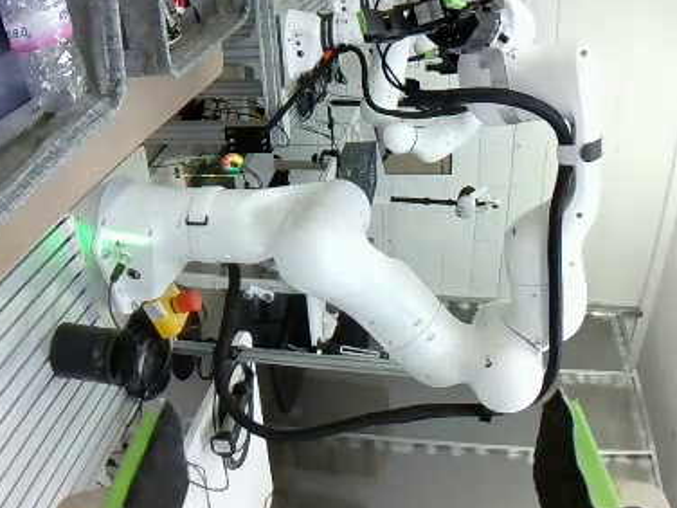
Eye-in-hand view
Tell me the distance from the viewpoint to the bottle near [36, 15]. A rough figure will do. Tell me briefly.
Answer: The bottle near [36, 15] has a depth from the camera of 0.5 m.
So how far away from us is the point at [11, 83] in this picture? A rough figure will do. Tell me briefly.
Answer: The distance from the camera to the point at [11, 83] is 0.5 m.
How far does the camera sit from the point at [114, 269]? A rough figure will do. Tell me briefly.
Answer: The z-distance from the camera to the point at [114, 269] is 0.9 m.
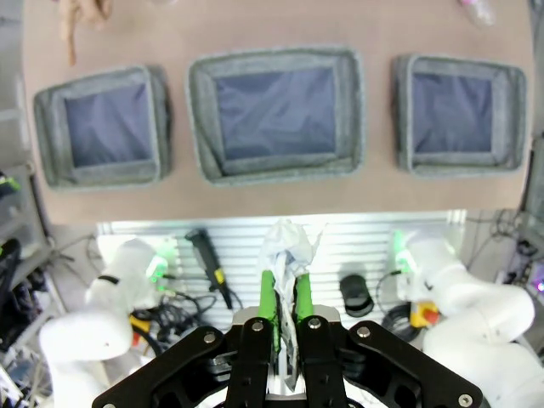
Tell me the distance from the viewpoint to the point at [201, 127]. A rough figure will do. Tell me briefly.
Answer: The point at [201, 127] has a depth from the camera of 0.5 m.
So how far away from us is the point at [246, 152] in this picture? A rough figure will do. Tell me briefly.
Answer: The distance from the camera to the point at [246, 152] is 0.6 m.
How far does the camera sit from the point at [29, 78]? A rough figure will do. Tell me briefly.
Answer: The z-distance from the camera to the point at [29, 78] is 0.5 m.
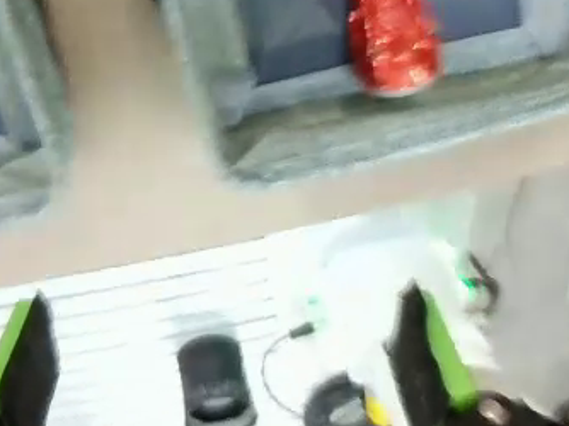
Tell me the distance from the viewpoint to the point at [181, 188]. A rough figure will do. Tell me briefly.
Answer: The point at [181, 188] has a depth from the camera of 0.4 m.
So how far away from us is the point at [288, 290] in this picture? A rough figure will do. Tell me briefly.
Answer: The distance from the camera to the point at [288, 290] is 0.7 m.
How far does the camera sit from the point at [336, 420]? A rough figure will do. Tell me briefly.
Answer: The z-distance from the camera to the point at [336, 420] is 0.8 m.
